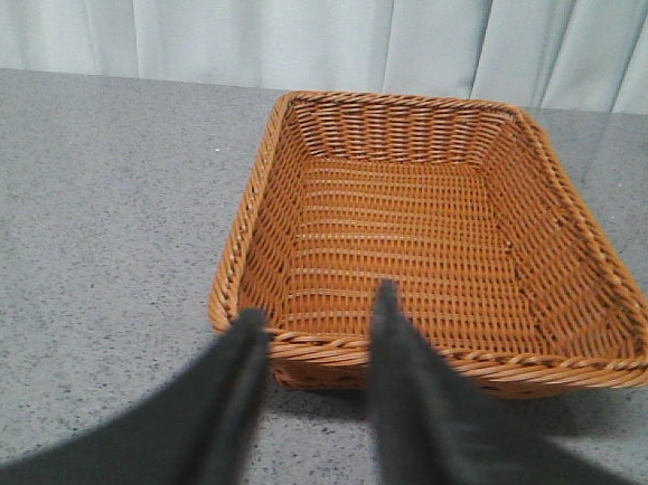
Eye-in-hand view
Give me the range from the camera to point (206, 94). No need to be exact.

Roughly 27 inches from the viewpoint.

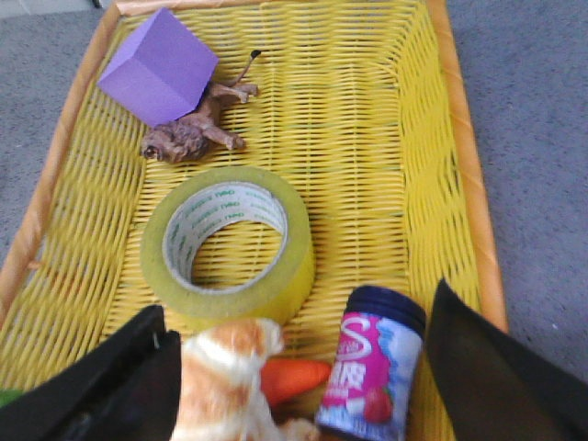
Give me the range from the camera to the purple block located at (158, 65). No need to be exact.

Roughly 13 inches from the viewpoint.

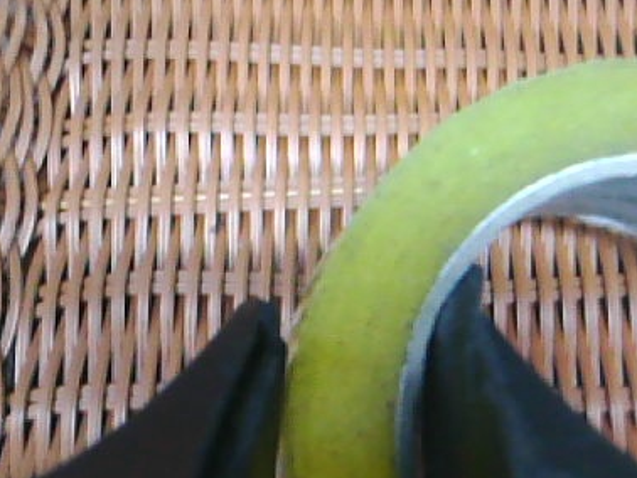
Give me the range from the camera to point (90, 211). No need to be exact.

Roughly 8 inches from the viewpoint.

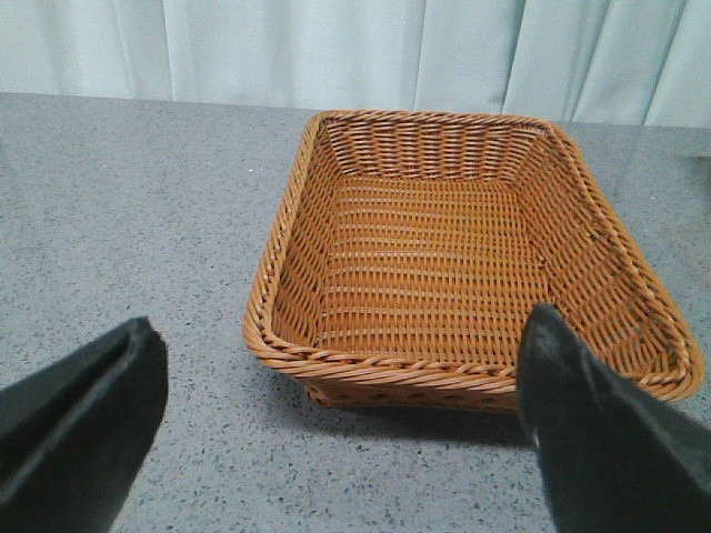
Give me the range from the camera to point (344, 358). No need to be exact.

Roughly 11 inches from the viewpoint.

